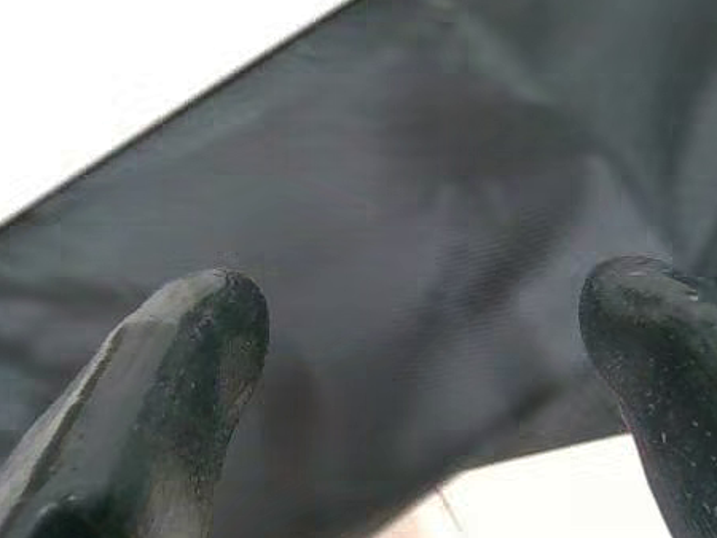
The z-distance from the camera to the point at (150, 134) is 19.1 centimetres.
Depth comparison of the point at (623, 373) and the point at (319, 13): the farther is the point at (319, 13).
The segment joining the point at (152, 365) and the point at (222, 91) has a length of 13.8 centimetres.
